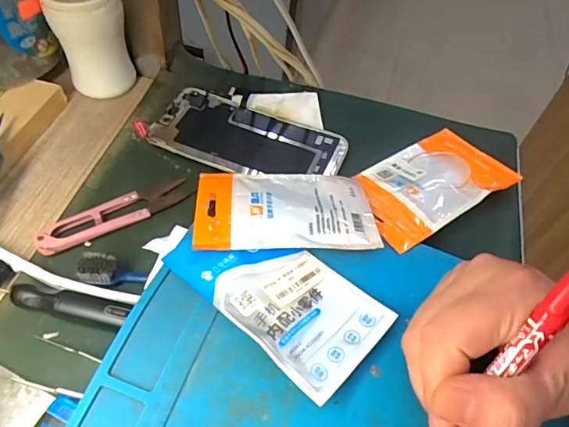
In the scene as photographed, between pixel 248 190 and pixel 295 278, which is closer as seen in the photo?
pixel 295 278

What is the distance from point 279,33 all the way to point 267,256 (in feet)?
2.891

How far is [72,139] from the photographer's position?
0.347 m

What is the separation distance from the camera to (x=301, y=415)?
0.225m

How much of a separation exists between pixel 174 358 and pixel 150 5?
0.259 m

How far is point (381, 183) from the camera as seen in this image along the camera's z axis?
0.332 meters

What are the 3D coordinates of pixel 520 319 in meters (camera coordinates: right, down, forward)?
(0.098, 0.044, 0.189)

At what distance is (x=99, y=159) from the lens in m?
0.330

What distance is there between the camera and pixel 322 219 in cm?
29.1

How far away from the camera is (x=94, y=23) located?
0.321 m

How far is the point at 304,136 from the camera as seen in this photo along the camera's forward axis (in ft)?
1.174

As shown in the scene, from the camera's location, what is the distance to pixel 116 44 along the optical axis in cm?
34.9

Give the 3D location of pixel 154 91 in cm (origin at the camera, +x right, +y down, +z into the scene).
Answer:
(-10.6, -9.9, 37.2)

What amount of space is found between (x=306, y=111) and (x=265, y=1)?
2.271ft

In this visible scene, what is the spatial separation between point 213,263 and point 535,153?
3.222ft

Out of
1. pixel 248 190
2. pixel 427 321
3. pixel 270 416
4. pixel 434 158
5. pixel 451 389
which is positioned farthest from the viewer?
pixel 434 158

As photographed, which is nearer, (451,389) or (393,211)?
(451,389)

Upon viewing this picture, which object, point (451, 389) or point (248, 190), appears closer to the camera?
point (451, 389)

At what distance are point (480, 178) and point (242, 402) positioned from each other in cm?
23.0

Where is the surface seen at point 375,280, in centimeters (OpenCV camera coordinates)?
(5.5, 4.0, 27.3)

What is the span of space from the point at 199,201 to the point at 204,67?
15.7 cm

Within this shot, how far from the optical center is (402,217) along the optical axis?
0.307 meters

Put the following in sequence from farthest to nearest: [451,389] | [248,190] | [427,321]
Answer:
[248,190], [427,321], [451,389]
